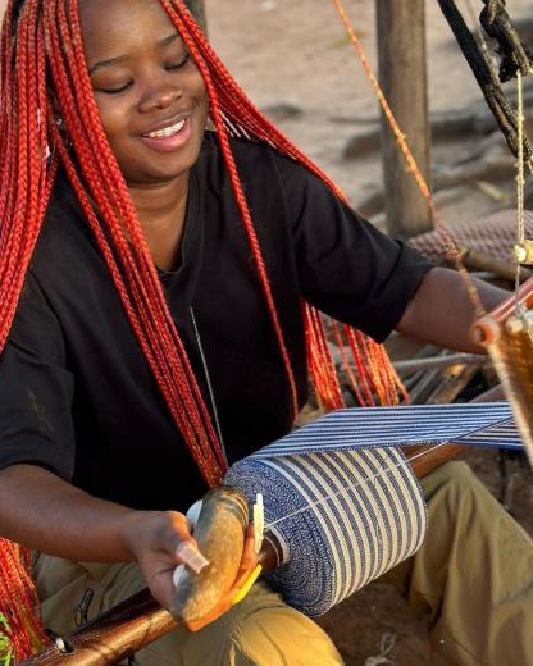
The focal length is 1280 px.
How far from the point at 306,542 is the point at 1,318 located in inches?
24.6

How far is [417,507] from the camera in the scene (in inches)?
88.0

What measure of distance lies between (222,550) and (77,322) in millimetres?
678

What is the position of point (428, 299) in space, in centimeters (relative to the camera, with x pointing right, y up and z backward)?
(32, 7, -249)

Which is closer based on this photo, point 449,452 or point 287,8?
point 449,452

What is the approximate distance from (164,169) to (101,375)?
1.26 feet

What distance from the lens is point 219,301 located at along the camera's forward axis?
2.44 meters

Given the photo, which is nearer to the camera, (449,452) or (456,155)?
(449,452)

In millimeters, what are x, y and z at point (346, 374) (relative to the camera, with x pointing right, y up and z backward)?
(206, -107, -3289)

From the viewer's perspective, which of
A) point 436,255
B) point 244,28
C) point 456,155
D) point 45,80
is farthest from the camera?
point 244,28

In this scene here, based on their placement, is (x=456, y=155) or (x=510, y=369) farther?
(x=456, y=155)

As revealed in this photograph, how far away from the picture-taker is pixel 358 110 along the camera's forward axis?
7.96 m

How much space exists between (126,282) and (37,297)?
7.1 inches

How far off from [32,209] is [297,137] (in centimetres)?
559

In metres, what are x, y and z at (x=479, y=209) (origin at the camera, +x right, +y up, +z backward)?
(1.00, 0.58, -5.98)

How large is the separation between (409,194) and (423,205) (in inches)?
3.4

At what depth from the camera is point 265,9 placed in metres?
10.7

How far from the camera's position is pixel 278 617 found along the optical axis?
6.84 ft

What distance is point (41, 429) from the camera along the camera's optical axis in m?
2.09

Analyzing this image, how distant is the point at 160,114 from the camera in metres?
2.21

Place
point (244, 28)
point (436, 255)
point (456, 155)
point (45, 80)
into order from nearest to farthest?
point (45, 80) → point (436, 255) → point (456, 155) → point (244, 28)

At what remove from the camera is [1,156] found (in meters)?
2.31

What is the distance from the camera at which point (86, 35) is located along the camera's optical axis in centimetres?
217
